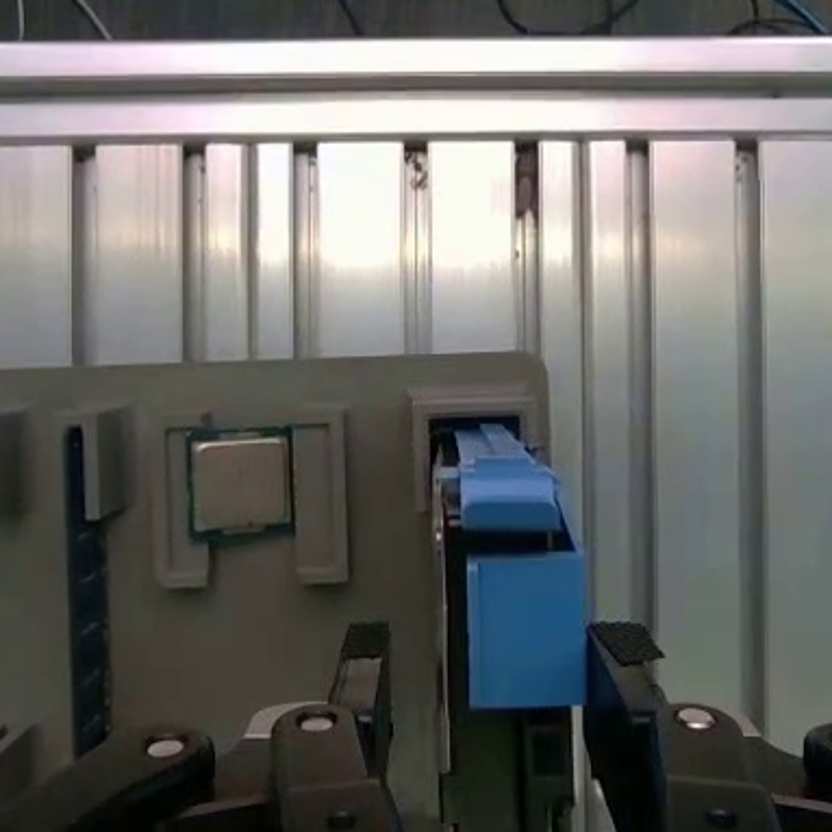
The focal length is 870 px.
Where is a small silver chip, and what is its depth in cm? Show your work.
Position in the image: (240, 483)
Endpoints: (192, 487), (288, 482)
Size in pixels = sqrt((288 - 192)**2 + (487 - 482)**2) = 96 px
Real size ~ 3.1 cm
Distance = focal length * real size / size in pixels = 870 * 3.1 / 96 = 28.1 cm
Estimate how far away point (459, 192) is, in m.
0.311
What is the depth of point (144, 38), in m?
1.152
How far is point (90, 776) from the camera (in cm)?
10.1
